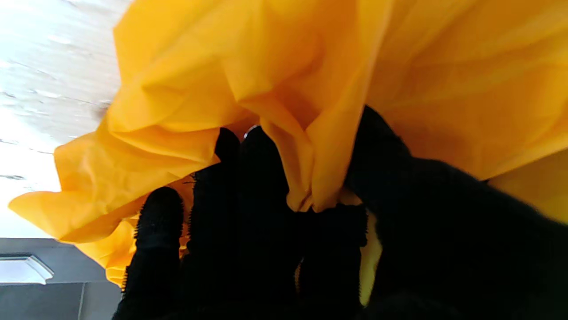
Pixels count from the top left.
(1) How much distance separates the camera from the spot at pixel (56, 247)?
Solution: Approximately 0.376 m
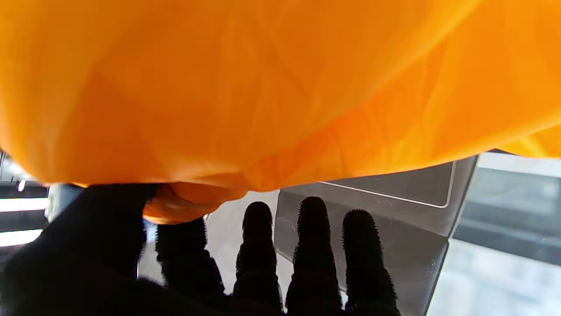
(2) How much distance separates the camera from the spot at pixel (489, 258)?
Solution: Approximately 0.375 m
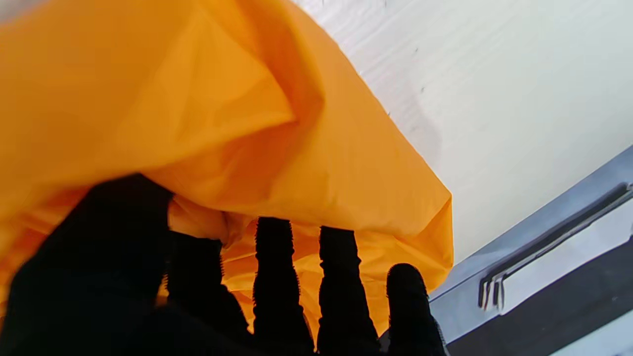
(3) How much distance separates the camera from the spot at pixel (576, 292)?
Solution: Approximately 0.341 m
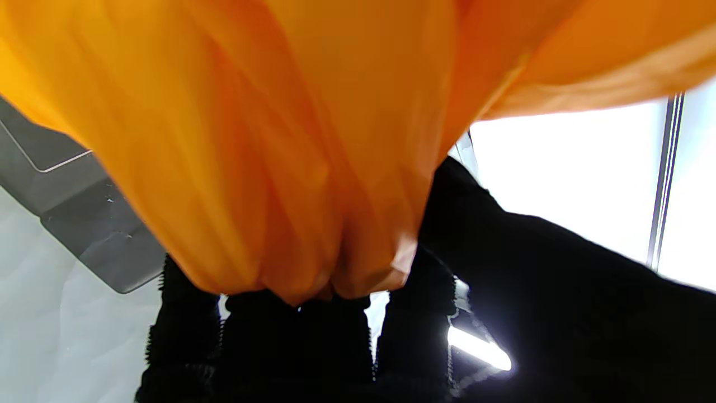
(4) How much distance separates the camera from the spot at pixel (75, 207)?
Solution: Approximately 0.410 m
